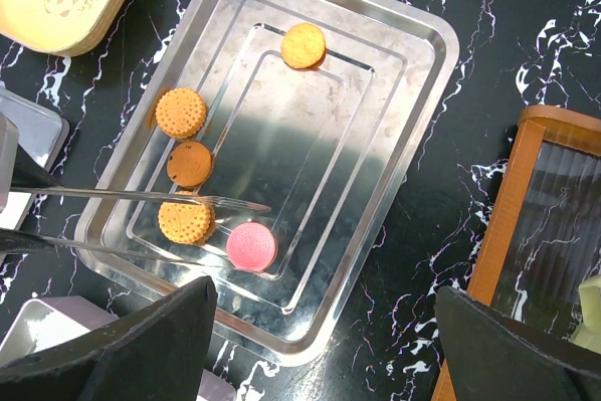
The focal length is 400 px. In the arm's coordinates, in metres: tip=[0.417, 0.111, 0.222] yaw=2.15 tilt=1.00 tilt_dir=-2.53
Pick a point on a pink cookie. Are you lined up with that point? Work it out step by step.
Pink cookie: at (251, 246)
Going straight down, the gripper lands at: (337, 294)
Offset right in the picture ≈ -0.076 m
Offset up in the picture ≈ 0.044 m
Picture right, in the arm's axes = (cos(yaw), sin(yaw)) = (cos(2.15), sin(2.15)) = (-0.547, 0.837)
Picture up, in the arm's axes = (-sin(yaw), cos(yaw)) = (-0.837, -0.547)
Move = offset right × picture right + offset up × picture up = -0.076 × (-0.547, 0.837) + 0.044 × (-0.837, -0.547) = (0.005, -0.088) m
New position = tip + move = (0.417, 0.111) + (0.005, -0.088) = (0.422, 0.023) m
Length of the move = √(0.005² + (-0.088)²) = 0.088 m
Lined up (within 0.02 m)? 0.088 ≥ 0.02, so no
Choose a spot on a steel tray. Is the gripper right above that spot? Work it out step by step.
Steel tray: at (316, 144)
Going straight down, the gripper lands at: (337, 294)
Offset right in the picture ≈ -0.018 m
Offset up in the picture ≈ 0.140 m
Picture right, in the arm's axes = (cos(yaw), sin(yaw)) = (cos(2.15), sin(2.15)) = (-0.547, 0.837)
Picture up, in the arm's axes = (-sin(yaw), cos(yaw)) = (-0.837, -0.547)
Move = offset right × picture right + offset up × picture up = -0.018 × (-0.547, 0.837) + 0.140 × (-0.837, -0.547) = (-0.107, -0.092) m
New position = tip + move = (0.417, 0.111) + (-0.107, -0.092) = (0.310, 0.019) m
Length of the move = √((-0.107)² + (-0.092)²) = 0.141 m
Lined up (within 0.02 m)? 0.141 ≥ 0.02, so no
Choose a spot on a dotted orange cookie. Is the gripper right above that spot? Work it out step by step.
Dotted orange cookie: at (182, 111)
Going straight down, the gripper lands at: (337, 294)
Offset right in the picture ≈ -0.143 m
Offset up in the picture ≈ 0.172 m
Picture right, in the arm's axes = (cos(yaw), sin(yaw)) = (cos(2.15), sin(2.15)) = (-0.547, 0.837)
Picture up, in the arm's axes = (-sin(yaw), cos(yaw)) = (-0.837, -0.547)
Move = offset right × picture right + offset up × picture up = -0.143 × (-0.547, 0.837) + 0.172 × (-0.837, -0.547) = (-0.066, -0.214) m
New position = tip + move = (0.417, 0.111) + (-0.066, -0.214) = (0.351, -0.103) m
Length of the move = √((-0.066)² + (-0.214)²) = 0.224 m
Lined up (within 0.02 m)? 0.224 ≥ 0.02, so no
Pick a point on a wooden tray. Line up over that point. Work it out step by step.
Wooden tray: at (557, 126)
Going straight down, the gripper lands at: (337, 294)
Offset right in the picture ≈ 0.186 m
Offset up in the picture ≈ 0.139 m
Picture right, in the arm's axes = (cos(yaw), sin(yaw)) = (cos(2.15), sin(2.15)) = (-0.547, 0.837)
Picture up, in the arm's axes = (-sin(yaw), cos(yaw)) = (-0.837, -0.547)
Move = offset right × picture right + offset up × picture up = 0.186 × (-0.547, 0.837) + 0.139 × (-0.837, -0.547) = (-0.218, 0.080) m
New position = tip + move = (0.417, 0.111) + (-0.218, 0.080) = (0.199, 0.191) m
Length of the move = √((-0.218)² + 0.080²) = 0.232 m
Already lined up (within 0.02 m)? 0.232 ≥ 0.02, so no
